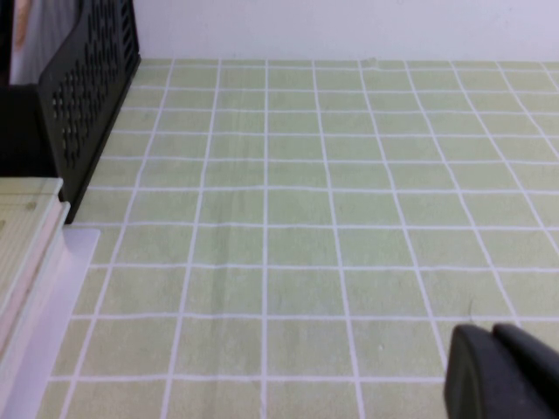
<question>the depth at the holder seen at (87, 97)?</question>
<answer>Approximately 387mm.</answer>
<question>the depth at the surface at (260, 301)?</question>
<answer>Approximately 318mm.</answer>
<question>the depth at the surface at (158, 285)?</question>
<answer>Approximately 323mm.</answer>
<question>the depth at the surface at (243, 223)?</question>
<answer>Approximately 370mm.</answer>
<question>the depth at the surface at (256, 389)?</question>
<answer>Approximately 275mm.</answer>
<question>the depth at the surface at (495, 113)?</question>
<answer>Approximately 496mm.</answer>
